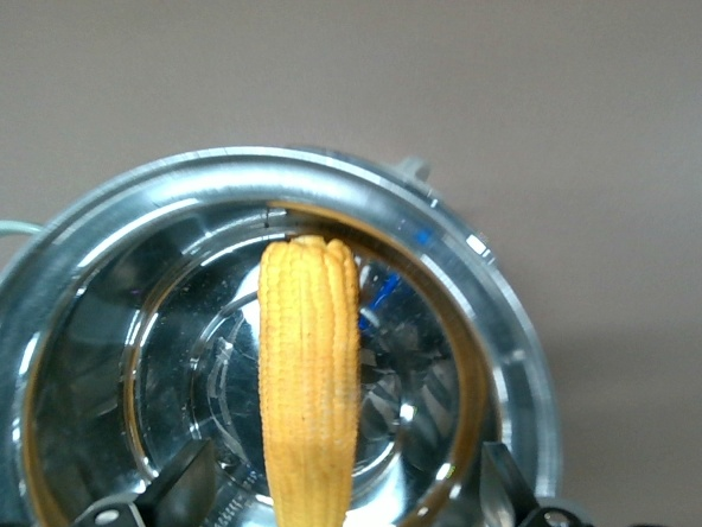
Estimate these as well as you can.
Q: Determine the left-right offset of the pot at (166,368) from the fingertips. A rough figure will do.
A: Left by 11 centimeters
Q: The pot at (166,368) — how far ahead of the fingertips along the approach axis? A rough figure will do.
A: 10 centimeters
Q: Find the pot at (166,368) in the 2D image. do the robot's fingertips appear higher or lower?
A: Lower
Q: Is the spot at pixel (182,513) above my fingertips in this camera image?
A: No
